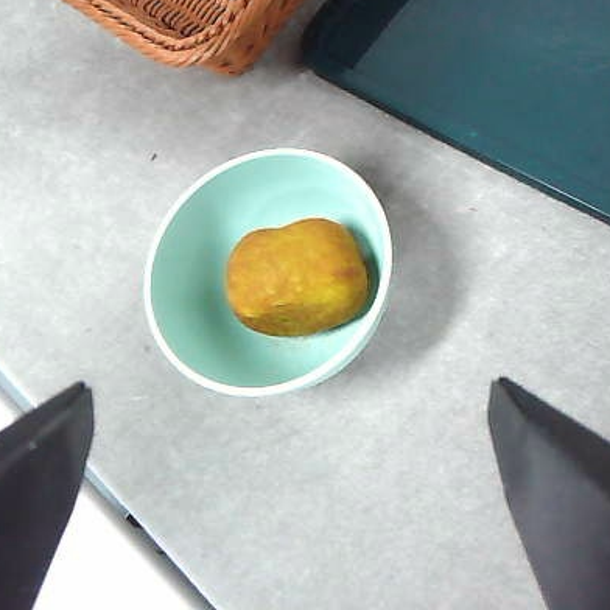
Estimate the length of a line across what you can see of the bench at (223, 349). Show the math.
Real span ≈ 25.0 cm
Endpoints: (132, 510), (363, 105)
Apparent span = √((363 - 132)² + (510 - 105)²) = 466 px
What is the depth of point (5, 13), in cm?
52.9
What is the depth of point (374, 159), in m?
0.387
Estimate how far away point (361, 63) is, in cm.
40.8
